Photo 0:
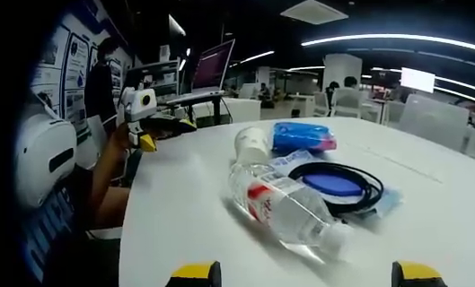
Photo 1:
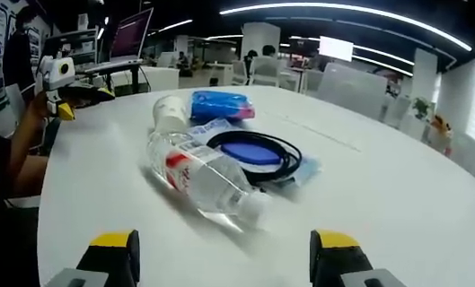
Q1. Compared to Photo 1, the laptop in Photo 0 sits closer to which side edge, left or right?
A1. right

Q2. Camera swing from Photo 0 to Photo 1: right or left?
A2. right

